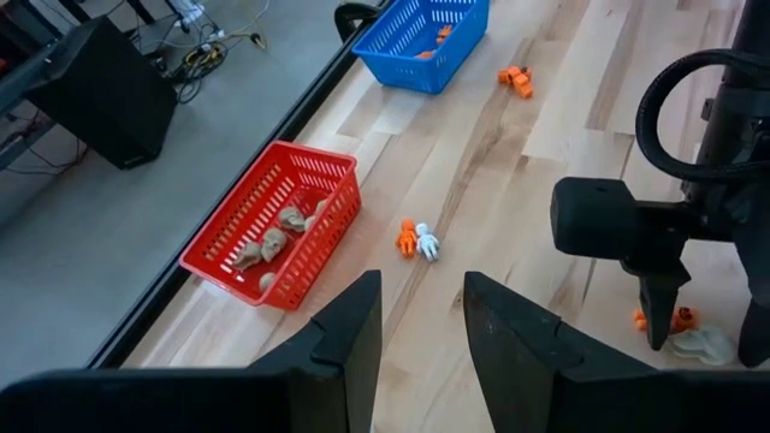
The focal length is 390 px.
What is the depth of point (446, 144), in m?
0.403
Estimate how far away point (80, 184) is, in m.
2.329
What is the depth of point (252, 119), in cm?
211.9
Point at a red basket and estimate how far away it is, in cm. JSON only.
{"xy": [297, 175], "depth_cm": 42.1}
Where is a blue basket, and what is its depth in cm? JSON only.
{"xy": [402, 35], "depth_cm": 50.7}
